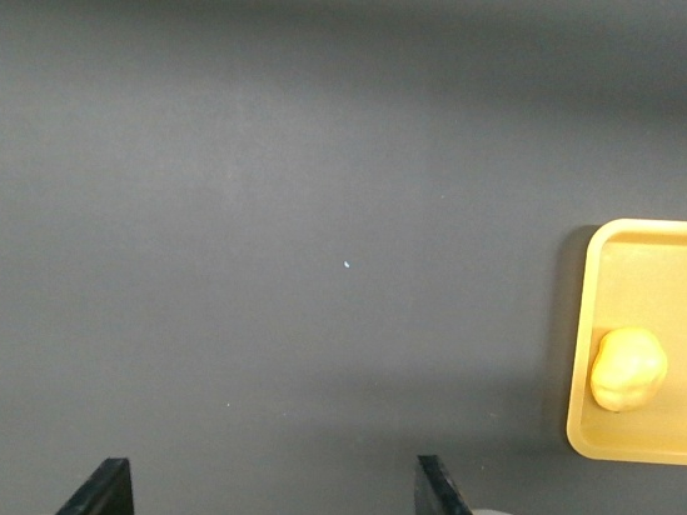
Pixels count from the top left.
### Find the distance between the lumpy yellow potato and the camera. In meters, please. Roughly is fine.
Around 0.50m.

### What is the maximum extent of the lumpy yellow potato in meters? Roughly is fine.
Around 0.09m.

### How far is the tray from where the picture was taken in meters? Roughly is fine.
Around 0.53m.

